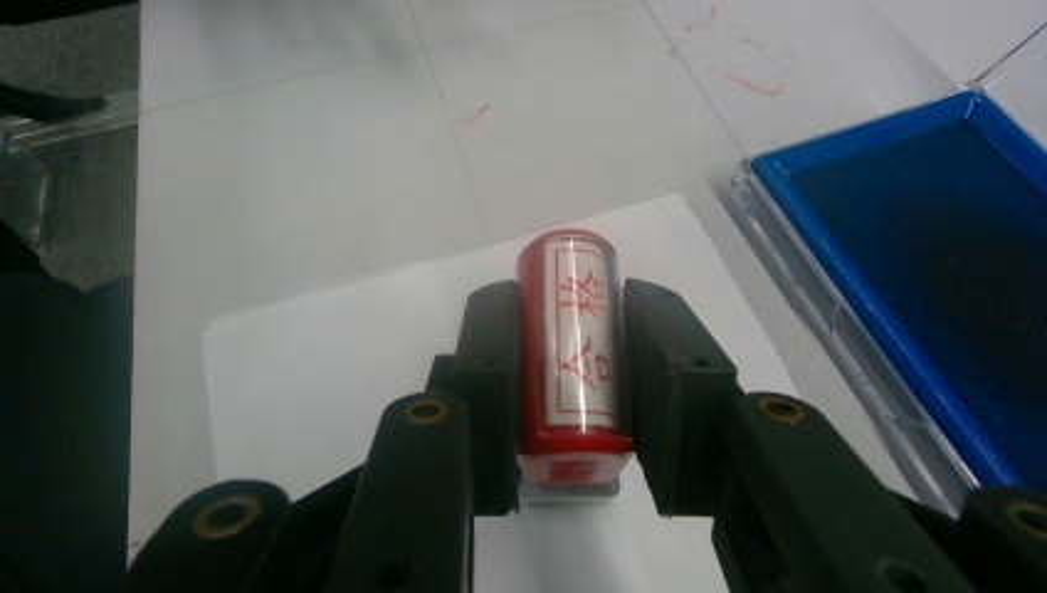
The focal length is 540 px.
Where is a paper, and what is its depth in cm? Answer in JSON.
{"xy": [317, 357], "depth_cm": 14.7}
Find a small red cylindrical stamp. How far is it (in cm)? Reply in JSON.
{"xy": [576, 443], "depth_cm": 8.3}
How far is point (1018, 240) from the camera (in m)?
0.148
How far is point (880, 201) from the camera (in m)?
0.155
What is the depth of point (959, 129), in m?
0.167
